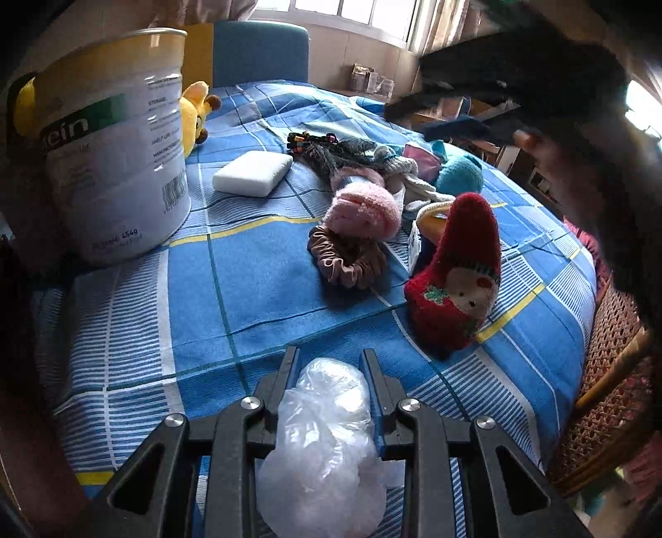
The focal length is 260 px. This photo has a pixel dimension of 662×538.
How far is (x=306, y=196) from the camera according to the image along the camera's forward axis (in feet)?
0.794

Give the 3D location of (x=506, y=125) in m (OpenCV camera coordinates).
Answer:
(0.143, -0.130, 0.133)

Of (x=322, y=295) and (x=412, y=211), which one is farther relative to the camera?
(x=412, y=211)

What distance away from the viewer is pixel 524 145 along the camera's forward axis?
0.462ft

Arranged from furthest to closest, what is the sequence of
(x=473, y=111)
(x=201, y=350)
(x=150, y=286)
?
(x=473, y=111)
(x=150, y=286)
(x=201, y=350)

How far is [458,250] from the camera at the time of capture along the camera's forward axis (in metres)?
0.135

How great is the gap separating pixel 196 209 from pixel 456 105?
173.3 cm

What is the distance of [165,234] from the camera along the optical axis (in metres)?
0.168

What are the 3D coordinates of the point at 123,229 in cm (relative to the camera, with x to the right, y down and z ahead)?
(-14.6, -4.3, 13.4)

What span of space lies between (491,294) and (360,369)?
0.087 m

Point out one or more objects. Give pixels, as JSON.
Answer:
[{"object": "clear plastic bag", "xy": [322, 438]}]

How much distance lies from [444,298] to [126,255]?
0.224 m

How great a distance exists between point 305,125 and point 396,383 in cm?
48.2

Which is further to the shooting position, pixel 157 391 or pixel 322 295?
pixel 322 295

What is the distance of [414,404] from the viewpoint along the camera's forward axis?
0.079 m

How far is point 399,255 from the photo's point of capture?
0.200 metres

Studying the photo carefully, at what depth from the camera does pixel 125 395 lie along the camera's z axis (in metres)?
0.089

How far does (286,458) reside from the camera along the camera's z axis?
2.78 inches
